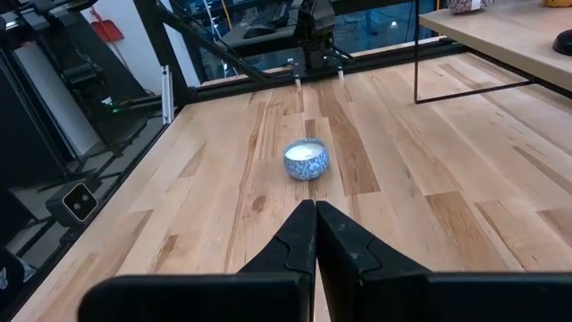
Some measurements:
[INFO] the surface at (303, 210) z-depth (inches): 4
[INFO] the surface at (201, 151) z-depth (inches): 21
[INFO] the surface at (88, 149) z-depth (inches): 108
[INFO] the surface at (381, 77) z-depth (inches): 26
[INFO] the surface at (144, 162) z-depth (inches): 21
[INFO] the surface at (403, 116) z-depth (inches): 19
